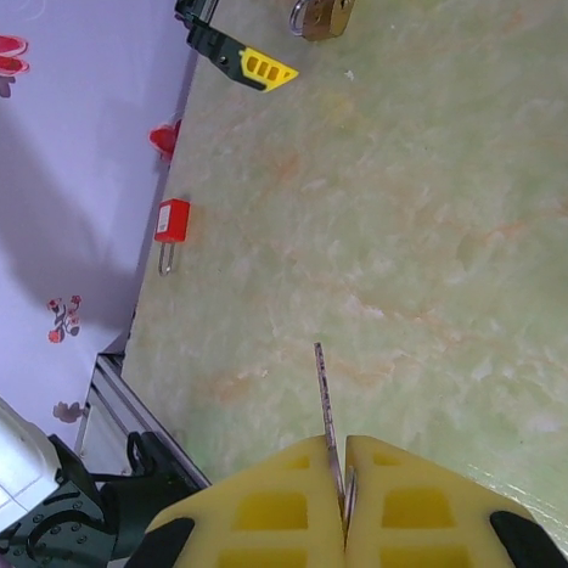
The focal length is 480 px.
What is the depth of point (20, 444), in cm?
31.9
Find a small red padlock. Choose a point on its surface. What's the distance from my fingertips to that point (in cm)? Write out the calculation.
Where the fingertips would meet: at (341, 462), depth ≈ 9.3 cm
Small red padlock: at (172, 223), depth ≈ 52.4 cm
Forward = object depth − fingertip depth = 52.4 − 9.3 = 43.1 cm
Right of the fingertips ≈ -18.0 cm
Down from the fingertips ≈ -9.6 cm
Straight-line distance = √(forward² + right² + down²) = √(43.1² + (-18.0)² + (-9.6)²) = 47.7 cm
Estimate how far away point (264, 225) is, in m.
0.417
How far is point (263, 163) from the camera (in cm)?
43.6
